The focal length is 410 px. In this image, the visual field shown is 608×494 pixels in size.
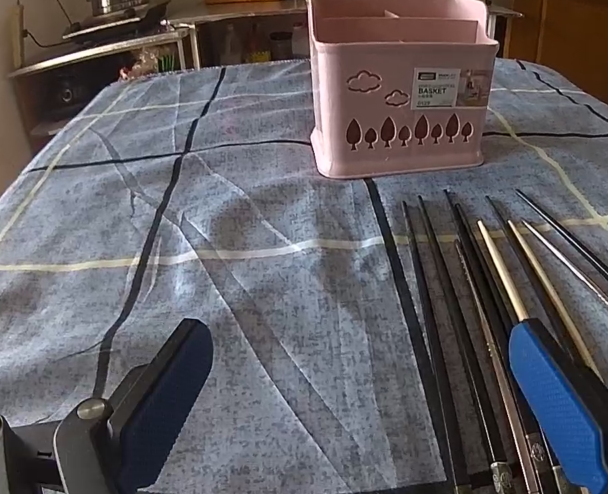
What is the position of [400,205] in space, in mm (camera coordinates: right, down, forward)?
(69, -29, 287)

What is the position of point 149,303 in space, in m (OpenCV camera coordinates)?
(-0.092, 0.034, 0.231)

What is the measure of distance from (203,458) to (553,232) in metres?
0.257

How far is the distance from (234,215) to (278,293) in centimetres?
8.3

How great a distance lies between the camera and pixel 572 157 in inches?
12.47

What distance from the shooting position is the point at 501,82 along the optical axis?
511 millimetres

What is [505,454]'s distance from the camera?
0.145 m

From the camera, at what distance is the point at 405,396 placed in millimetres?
176

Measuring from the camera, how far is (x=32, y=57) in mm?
1208

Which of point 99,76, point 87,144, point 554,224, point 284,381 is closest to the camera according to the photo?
point 284,381

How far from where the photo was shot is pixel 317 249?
256mm

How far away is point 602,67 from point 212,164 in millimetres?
1779

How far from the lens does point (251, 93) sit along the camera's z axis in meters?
0.504

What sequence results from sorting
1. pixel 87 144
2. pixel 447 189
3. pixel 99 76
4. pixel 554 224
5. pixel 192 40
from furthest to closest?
pixel 99 76 → pixel 192 40 → pixel 87 144 → pixel 447 189 → pixel 554 224

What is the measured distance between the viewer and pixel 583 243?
23.5 cm

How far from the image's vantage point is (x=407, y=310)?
0.710ft

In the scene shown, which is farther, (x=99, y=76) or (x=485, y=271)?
(x=99, y=76)

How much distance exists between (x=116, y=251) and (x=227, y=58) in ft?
4.681

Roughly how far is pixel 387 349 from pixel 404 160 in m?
0.183

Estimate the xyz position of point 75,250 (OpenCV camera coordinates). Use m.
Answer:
(-0.173, 0.006, 0.274)

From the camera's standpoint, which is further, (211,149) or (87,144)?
(87,144)

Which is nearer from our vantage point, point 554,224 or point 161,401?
point 161,401

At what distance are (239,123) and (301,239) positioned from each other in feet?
0.657
